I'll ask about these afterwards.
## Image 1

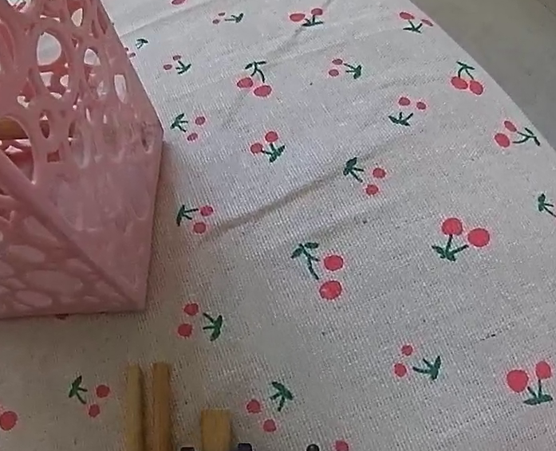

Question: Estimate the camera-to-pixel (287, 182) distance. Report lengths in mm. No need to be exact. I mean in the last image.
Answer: approximately 150 millimeters

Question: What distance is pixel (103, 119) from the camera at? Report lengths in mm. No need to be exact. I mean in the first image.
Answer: approximately 114 millimeters

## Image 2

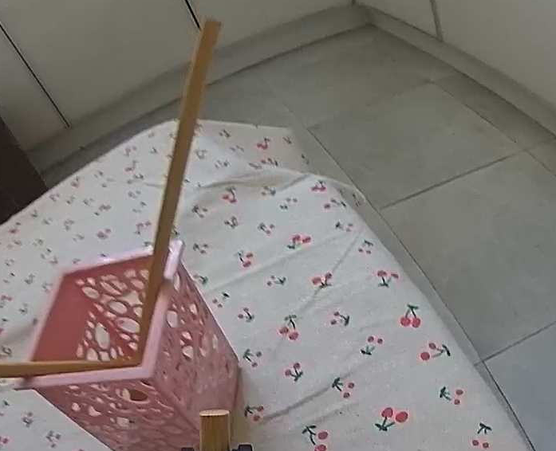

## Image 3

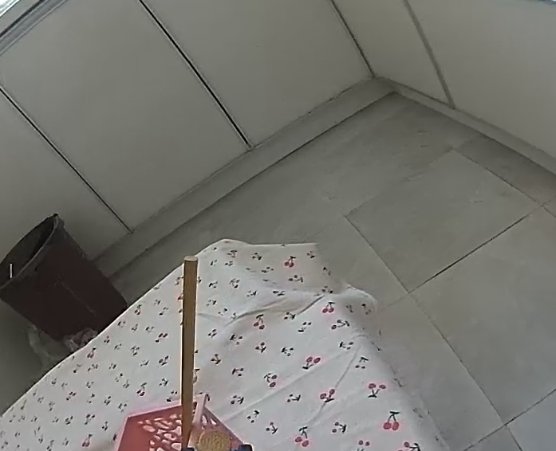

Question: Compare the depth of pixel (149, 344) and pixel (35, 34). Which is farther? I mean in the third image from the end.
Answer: pixel (149, 344)

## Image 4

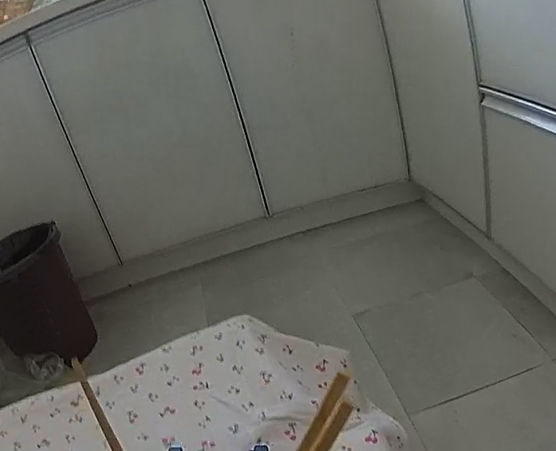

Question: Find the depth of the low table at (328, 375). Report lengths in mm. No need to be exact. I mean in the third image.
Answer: approximately 401 millimeters

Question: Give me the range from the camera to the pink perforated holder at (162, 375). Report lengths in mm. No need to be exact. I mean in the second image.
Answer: approximately 196 millimeters

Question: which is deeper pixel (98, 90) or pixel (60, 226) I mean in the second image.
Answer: pixel (98, 90)

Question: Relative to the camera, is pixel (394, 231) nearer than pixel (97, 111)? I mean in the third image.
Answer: yep

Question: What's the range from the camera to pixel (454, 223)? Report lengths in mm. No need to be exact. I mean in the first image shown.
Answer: approximately 137 millimeters

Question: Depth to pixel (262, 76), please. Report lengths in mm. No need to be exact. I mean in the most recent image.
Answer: approximately 1130 millimeters

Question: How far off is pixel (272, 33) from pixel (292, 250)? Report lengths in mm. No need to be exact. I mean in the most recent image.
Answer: approximately 552 millimeters

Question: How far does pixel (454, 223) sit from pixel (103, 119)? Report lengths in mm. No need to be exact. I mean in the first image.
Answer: approximately 99 millimeters

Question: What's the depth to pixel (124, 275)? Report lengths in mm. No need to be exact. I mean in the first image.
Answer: approximately 122 millimeters

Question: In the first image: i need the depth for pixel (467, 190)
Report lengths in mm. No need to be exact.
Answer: approximately 142 millimeters

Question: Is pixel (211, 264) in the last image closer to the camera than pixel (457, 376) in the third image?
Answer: nope

